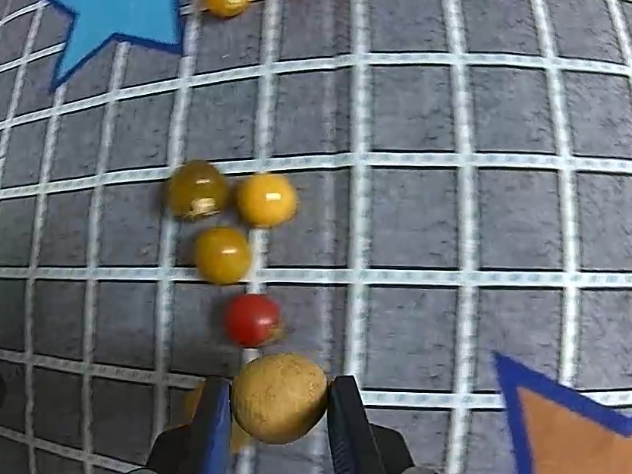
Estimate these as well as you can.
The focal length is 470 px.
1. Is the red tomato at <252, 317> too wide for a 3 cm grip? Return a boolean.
False
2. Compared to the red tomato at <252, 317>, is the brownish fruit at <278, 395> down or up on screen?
down
